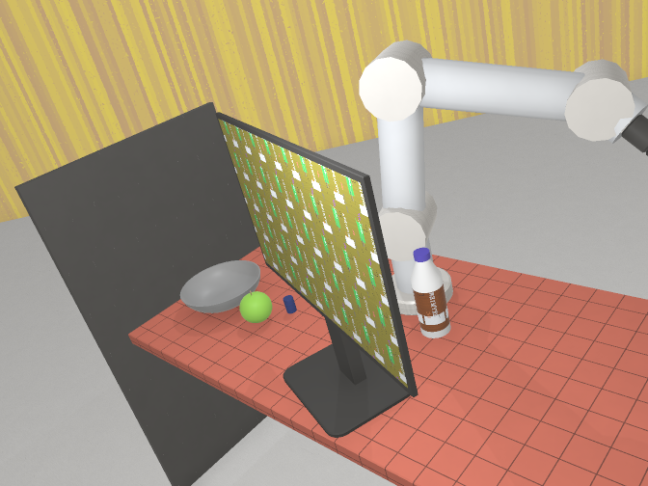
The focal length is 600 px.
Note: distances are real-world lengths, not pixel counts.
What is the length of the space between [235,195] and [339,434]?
1.017 m

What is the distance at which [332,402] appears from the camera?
102.4cm

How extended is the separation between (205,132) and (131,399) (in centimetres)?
77.2

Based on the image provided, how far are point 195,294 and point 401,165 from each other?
64.5 cm

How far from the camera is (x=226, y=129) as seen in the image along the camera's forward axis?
1057 millimetres

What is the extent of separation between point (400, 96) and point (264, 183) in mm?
267

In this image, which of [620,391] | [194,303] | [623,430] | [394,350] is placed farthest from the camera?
[194,303]

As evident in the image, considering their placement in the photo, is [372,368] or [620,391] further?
[372,368]

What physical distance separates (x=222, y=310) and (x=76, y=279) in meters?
0.424

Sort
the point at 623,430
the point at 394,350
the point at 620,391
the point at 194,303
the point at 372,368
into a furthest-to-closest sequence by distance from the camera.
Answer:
the point at 194,303, the point at 372,368, the point at 620,391, the point at 623,430, the point at 394,350

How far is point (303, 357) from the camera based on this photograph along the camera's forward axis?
117.1cm

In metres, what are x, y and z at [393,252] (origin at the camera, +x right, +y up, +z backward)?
(0.135, -0.018, -1.148)

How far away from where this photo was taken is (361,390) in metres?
1.033

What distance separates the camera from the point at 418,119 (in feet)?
3.402

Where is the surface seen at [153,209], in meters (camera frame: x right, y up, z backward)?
(-0.458, 0.090, -1.635)

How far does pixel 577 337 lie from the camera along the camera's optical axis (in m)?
1.026

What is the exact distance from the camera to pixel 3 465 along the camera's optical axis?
7.195 ft

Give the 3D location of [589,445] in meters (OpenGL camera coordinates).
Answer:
(0.376, -0.287, -0.827)

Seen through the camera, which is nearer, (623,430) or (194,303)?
(623,430)

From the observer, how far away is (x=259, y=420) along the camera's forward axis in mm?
2048

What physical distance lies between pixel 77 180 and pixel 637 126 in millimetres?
1229

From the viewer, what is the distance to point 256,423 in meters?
2.037
